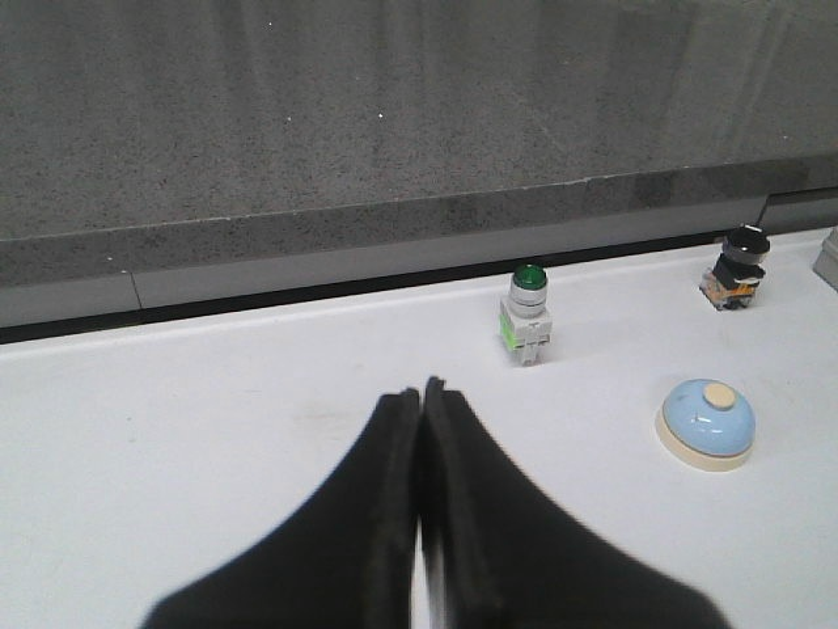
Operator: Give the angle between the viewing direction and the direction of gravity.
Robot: 48°
